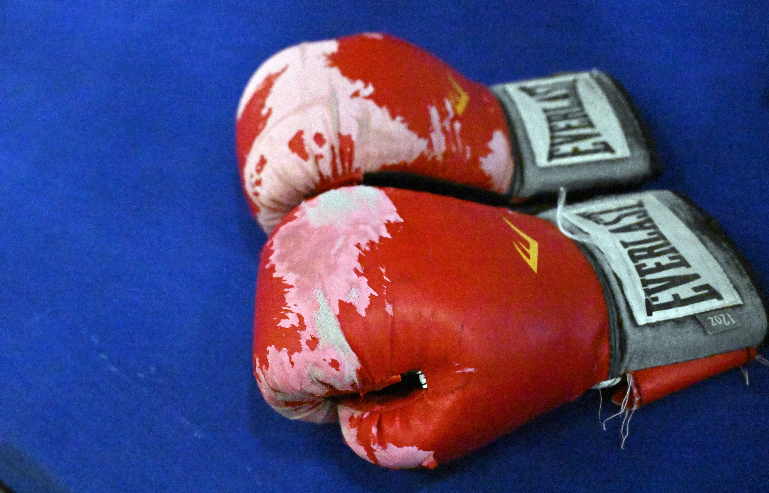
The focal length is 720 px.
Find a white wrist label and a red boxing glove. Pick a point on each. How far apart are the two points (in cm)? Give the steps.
White wrist label: at (654, 258), depth ~ 42.8 cm
Red boxing glove: at (424, 126), depth ~ 43.9 cm
Difference in the image plane ~ 15.7 cm
Depth difference = 43.9 - 42.8 = 1.1 cm
Total distance = sqrt(difference in the image plane**2 + depth difference**2) = sqrt(15.7**2 + 1.1**2) = 15.7 cm
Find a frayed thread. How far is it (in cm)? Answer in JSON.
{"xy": [625, 411], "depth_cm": 43.4}
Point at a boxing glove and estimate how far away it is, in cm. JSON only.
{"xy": [480, 313], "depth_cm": 36.5}
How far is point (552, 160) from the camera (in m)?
0.48
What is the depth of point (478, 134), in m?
0.47
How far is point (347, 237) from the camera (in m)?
0.37
